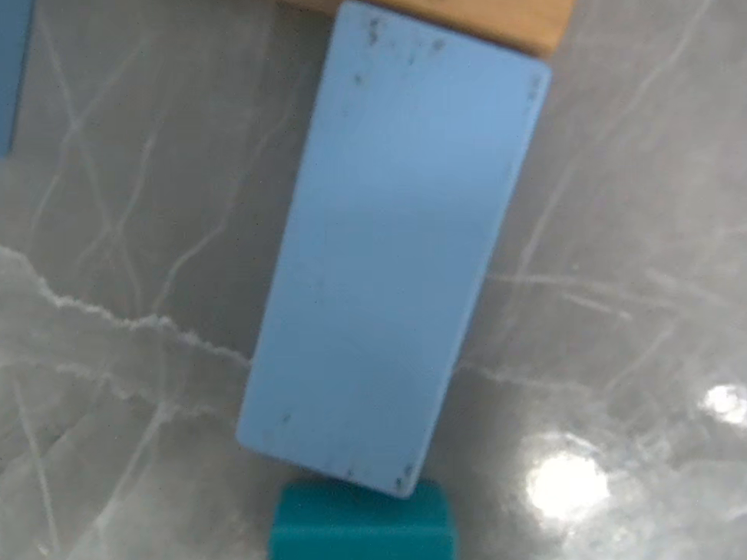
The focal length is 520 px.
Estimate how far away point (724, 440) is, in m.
0.09
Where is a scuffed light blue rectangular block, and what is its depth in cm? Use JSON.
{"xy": [428, 102], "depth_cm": 6.5}
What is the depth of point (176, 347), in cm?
9.1
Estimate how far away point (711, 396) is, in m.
0.09
